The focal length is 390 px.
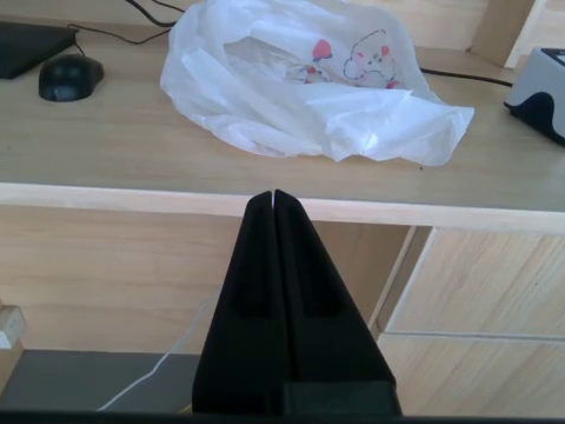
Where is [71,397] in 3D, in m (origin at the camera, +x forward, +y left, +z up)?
(0.980, 0.582, -0.510)

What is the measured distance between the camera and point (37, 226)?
2.644 feet

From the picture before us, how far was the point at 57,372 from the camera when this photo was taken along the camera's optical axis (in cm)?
101.7

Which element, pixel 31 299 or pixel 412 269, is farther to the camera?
pixel 31 299

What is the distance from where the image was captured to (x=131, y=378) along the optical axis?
3.406ft

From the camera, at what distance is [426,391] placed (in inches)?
16.48

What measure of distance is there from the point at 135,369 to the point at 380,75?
101.6cm

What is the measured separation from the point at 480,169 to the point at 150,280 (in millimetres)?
807

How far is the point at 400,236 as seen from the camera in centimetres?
32.6

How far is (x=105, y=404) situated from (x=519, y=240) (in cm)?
106.6

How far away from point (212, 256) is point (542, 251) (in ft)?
2.27

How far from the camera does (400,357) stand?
1.240ft

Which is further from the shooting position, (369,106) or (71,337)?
(71,337)

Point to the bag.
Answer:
(305, 77)

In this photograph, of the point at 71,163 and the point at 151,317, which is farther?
the point at 151,317

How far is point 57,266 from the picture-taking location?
0.88m

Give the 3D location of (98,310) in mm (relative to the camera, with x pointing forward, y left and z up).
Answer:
(982, 501, -268)

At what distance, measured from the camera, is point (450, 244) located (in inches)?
12.03
